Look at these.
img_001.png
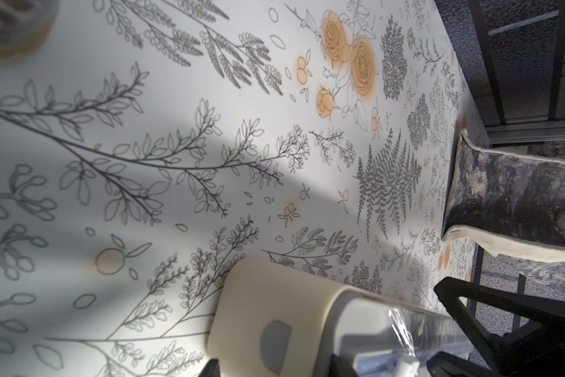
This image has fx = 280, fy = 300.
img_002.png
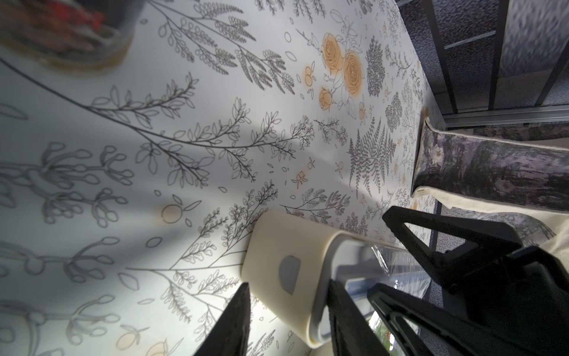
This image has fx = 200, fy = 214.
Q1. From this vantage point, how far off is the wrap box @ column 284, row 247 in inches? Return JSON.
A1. {"estimate_in": 4}

